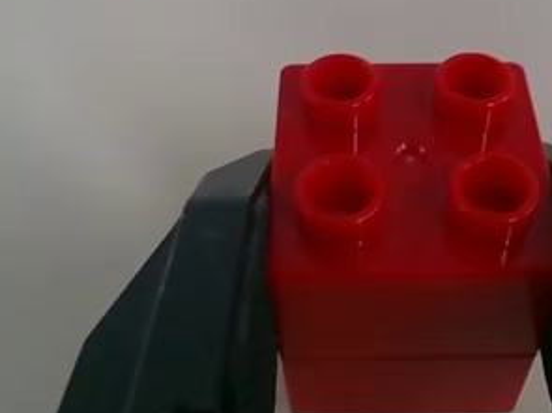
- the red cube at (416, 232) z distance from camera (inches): 2.9
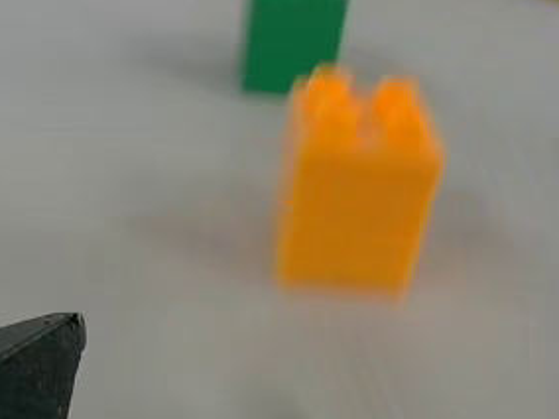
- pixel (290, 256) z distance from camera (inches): 7.6
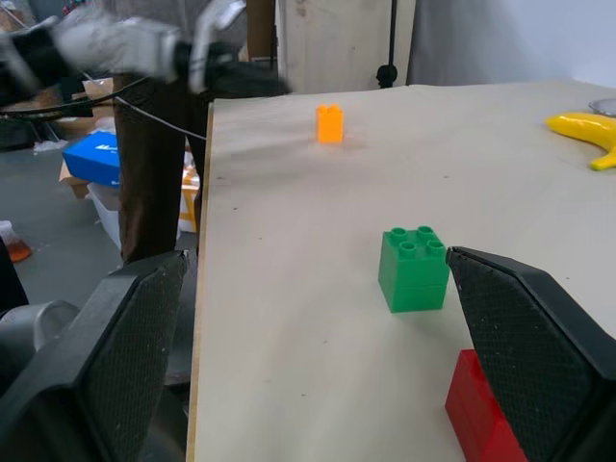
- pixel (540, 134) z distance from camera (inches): 20.0
